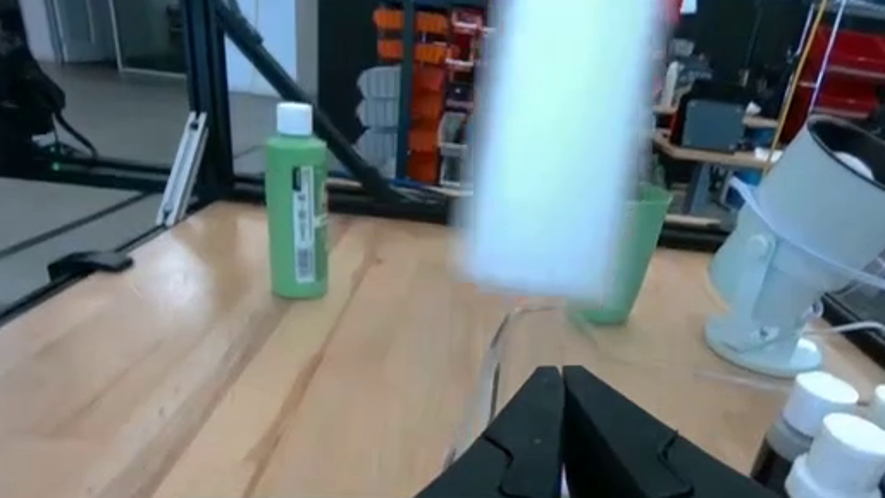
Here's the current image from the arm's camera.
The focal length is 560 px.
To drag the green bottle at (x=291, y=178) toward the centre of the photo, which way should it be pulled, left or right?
right
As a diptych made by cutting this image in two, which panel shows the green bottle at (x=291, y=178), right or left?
left
